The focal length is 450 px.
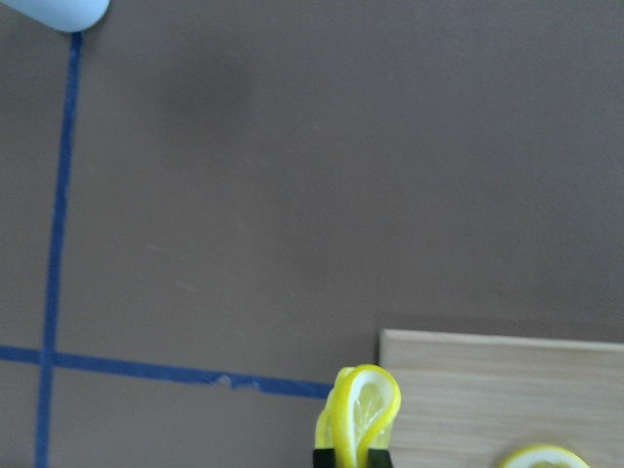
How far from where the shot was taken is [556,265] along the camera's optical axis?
28.1cm

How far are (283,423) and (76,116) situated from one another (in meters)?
0.25

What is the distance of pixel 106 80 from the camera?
1.032 feet

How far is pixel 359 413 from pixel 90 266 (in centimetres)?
23.2

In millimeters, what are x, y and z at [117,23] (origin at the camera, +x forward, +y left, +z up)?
(315, 137, 146)

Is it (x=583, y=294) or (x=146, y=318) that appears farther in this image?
(x=146, y=318)

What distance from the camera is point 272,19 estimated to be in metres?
0.30

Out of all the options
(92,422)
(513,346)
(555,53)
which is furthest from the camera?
(92,422)

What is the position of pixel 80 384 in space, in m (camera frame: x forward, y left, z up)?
(0.310, 0.160, -0.105)

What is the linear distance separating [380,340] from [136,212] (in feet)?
0.61

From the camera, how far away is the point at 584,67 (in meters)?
0.28

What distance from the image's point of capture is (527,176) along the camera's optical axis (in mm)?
285

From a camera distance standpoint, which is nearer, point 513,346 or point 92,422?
point 513,346

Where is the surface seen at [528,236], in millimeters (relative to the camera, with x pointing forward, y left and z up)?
(284, -136, -2)

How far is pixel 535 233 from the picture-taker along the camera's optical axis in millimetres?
283

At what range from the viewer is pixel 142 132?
0.31m

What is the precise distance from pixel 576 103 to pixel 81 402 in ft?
1.25

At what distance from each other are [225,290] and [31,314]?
0.462 feet

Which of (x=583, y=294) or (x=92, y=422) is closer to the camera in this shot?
(x=583, y=294)

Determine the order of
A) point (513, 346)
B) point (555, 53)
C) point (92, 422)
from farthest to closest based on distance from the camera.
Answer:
point (92, 422)
point (555, 53)
point (513, 346)

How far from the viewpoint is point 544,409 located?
262mm

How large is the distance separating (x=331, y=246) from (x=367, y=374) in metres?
0.13

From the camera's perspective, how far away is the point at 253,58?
1.000 ft
